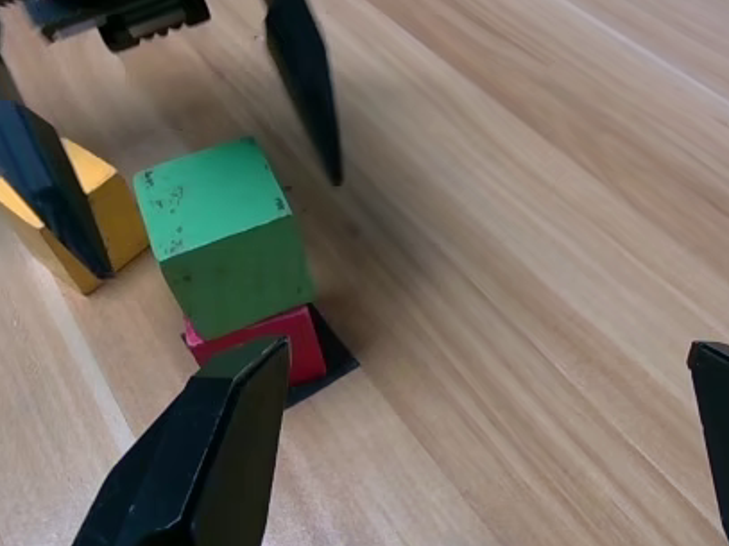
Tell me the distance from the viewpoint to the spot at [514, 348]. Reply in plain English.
The picture puts the spot at [514, 348] at a depth of 0.260 m.
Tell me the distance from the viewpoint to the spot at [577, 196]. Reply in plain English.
The picture puts the spot at [577, 196] at a depth of 0.306 m.
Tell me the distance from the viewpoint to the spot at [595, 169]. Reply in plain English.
The picture puts the spot at [595, 169] at a depth of 0.316 m.
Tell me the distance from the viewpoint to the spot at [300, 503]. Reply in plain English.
The picture puts the spot at [300, 503] at a depth of 0.230 m.
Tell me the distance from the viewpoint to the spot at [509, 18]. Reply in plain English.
The picture puts the spot at [509, 18] at a depth of 0.398 m.
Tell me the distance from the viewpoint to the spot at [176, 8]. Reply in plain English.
The picture puts the spot at [176, 8] at a depth of 0.255 m.
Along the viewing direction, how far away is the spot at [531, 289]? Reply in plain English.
The z-distance from the camera to the spot at [531, 289] is 0.277 m.
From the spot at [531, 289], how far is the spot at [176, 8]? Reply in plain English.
In the real scene, the spot at [531, 289] and the spot at [176, 8] are separated by 0.163 m, point to point.
